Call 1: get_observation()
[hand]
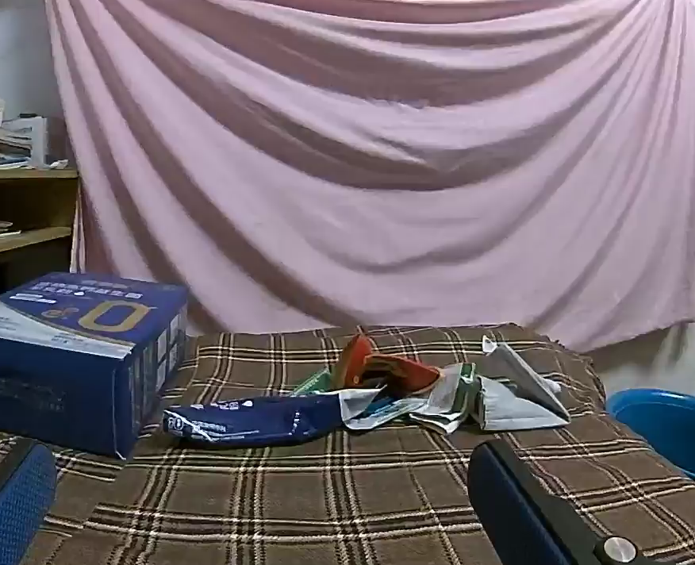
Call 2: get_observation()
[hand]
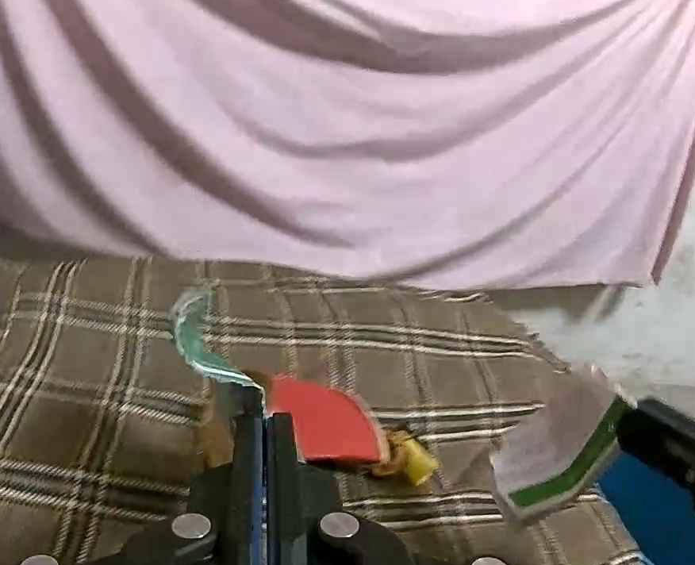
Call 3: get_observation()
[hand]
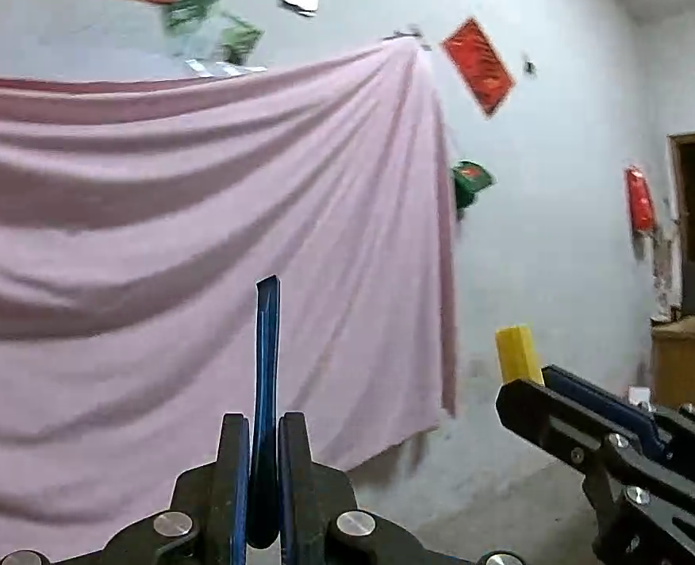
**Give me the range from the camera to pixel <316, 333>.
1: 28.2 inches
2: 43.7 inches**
2

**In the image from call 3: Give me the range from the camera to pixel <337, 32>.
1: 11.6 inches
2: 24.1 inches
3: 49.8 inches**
3

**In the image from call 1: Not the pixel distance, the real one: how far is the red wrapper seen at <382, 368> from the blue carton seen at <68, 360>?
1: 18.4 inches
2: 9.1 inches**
2

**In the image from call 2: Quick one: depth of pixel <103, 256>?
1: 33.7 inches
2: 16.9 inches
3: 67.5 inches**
1

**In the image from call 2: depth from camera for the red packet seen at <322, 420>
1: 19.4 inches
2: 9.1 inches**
2

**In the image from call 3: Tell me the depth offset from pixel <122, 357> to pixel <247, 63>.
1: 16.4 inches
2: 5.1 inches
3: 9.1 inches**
3

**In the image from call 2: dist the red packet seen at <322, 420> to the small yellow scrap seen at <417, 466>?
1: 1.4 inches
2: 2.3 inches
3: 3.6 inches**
2

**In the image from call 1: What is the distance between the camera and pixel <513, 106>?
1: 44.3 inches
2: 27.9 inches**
1

